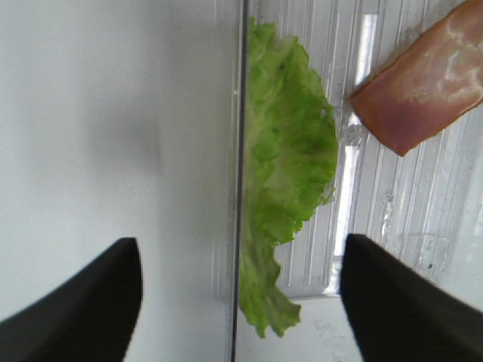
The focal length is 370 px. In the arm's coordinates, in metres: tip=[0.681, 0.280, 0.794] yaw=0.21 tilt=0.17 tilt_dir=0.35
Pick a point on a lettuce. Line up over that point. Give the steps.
Lettuce: at (290, 139)
Spot straight below the gripper: (215, 187)
Gap right in the picture ≈ 0.034 m
Gap up in the picture ≈ 0.024 m
Picture right, in the arm's axes = (cos(yaw), sin(yaw)) = (cos(0.21), sin(0.21)) = (0.978, 0.208)
Picture up, in the arm's axes = (-sin(yaw), cos(yaw)) = (-0.208, 0.978)
Move = gap right × picture right + gap up × picture up = 0.034 × (0.978, 0.208) + 0.024 × (-0.208, 0.978) = (0.028, 0.031) m
Goal = tip + move = (0.681, 0.280) + (0.028, 0.031) = (0.709, 0.311) m
Length of the move = √(0.028² + 0.031²) = 0.042 m
Lined up already (within 0.02 m)? 0.042 ≥ 0.02, so no
